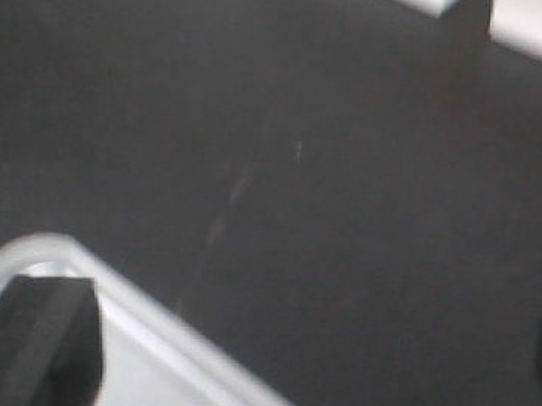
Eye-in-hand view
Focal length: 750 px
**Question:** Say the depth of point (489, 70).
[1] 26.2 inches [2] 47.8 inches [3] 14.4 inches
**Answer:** 3

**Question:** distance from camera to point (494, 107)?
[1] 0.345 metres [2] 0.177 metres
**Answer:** 1

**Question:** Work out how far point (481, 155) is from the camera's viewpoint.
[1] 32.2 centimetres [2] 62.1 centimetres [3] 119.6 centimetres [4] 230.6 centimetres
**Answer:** 1

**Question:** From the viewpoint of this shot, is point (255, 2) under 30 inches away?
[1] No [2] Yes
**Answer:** 2

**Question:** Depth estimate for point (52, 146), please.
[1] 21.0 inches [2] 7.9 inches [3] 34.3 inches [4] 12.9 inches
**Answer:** 4

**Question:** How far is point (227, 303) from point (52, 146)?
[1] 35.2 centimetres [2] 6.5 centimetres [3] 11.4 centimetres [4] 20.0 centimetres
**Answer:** 3

